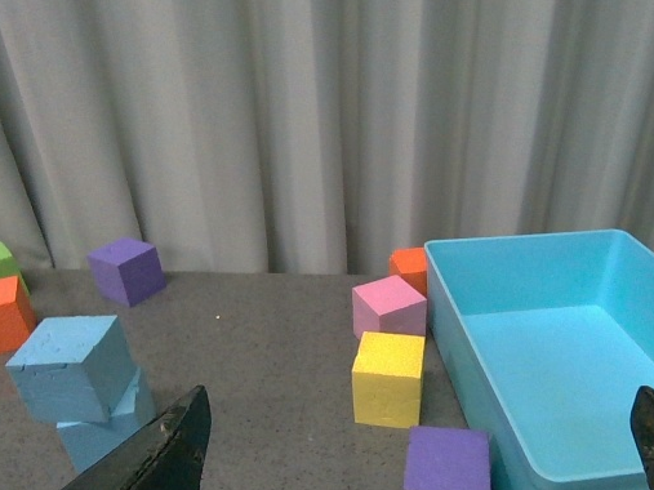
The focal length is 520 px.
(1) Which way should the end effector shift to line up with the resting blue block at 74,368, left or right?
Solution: left
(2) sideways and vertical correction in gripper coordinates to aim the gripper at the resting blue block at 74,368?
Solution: left by 21.6cm; down by 16.1cm
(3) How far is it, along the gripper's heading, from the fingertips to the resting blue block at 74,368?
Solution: ~20.5cm
